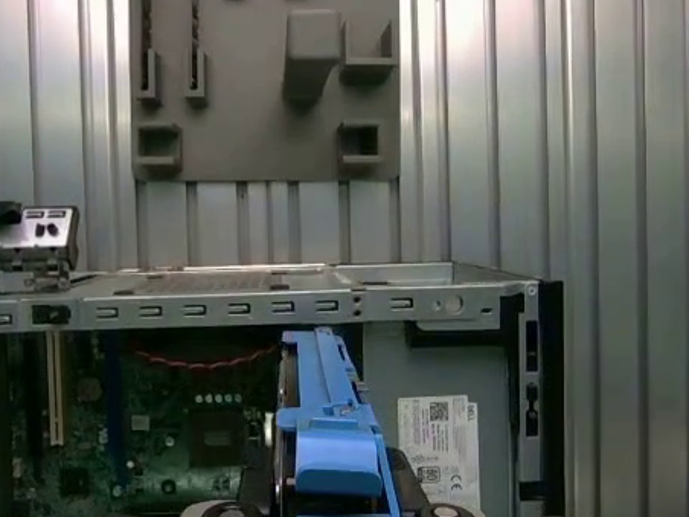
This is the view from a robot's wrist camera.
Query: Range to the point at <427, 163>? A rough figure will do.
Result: Roughly 48 centimeters from the viewpoint.
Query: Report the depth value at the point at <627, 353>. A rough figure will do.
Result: Close to 51 centimeters.
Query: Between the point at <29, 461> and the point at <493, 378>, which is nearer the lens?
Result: It's the point at <493, 378>.
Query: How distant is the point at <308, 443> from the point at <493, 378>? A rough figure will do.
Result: Just about 23 centimeters.
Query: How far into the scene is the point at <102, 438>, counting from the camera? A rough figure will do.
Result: Its depth is about 45 centimeters.
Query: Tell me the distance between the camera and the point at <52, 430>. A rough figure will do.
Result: Estimated at 43 centimeters.
